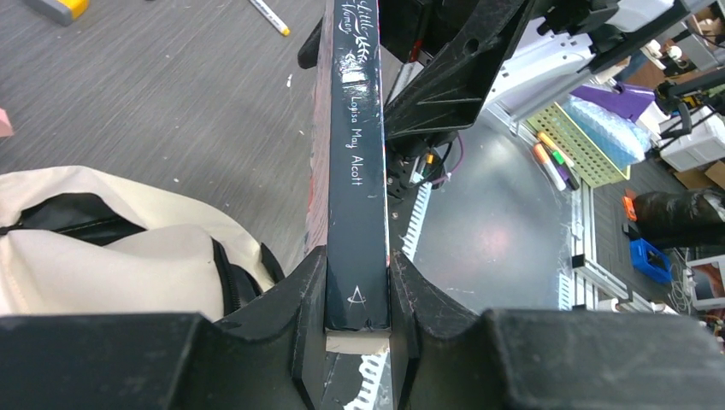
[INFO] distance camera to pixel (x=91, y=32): 0.43 meters
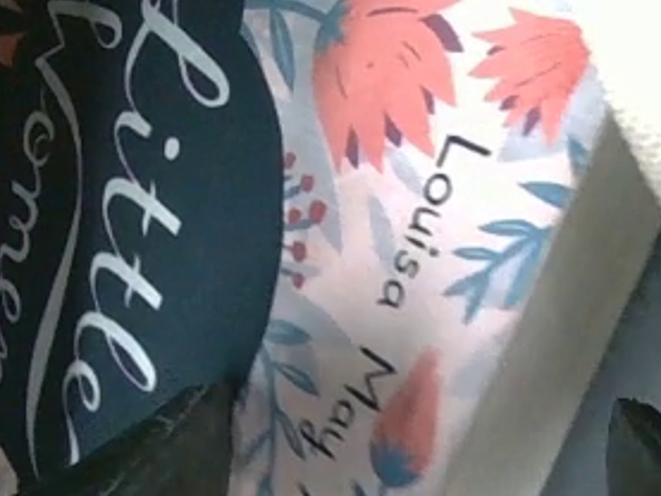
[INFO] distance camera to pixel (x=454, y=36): 0.14 meters
